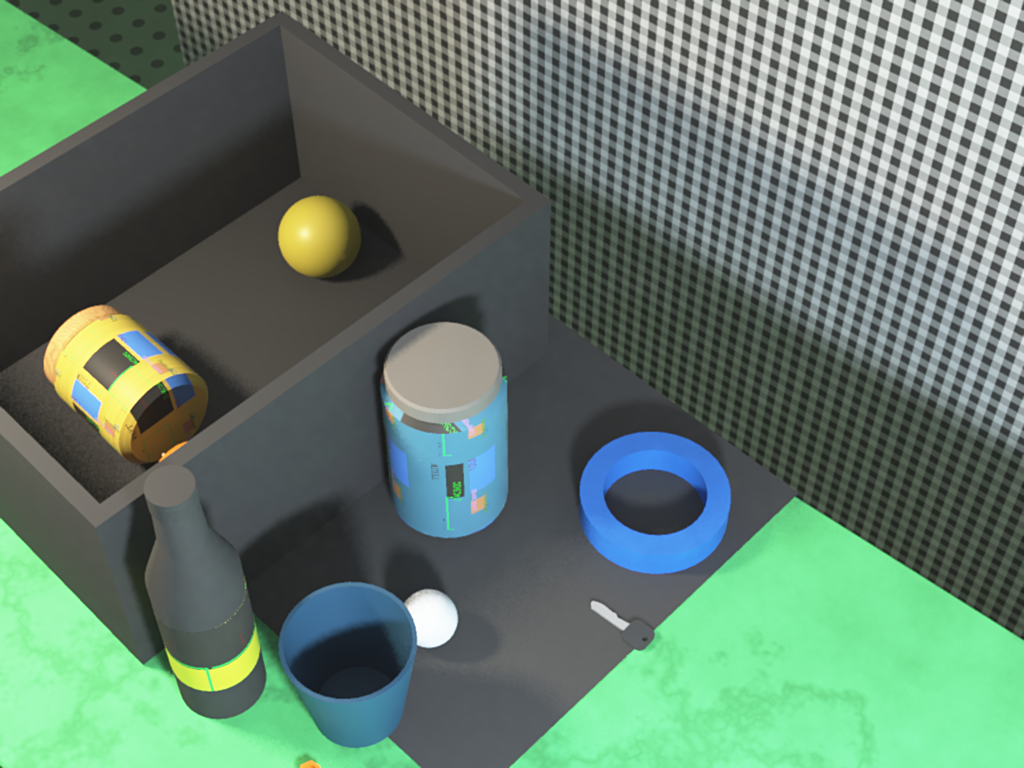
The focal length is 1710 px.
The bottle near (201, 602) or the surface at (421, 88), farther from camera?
The surface at (421, 88)
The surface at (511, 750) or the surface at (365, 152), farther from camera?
The surface at (365, 152)
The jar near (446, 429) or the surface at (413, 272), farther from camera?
The surface at (413, 272)
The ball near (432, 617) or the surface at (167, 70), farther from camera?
The surface at (167, 70)
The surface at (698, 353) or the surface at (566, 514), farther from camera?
The surface at (698, 353)
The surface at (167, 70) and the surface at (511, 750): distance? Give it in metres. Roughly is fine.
1.6 m
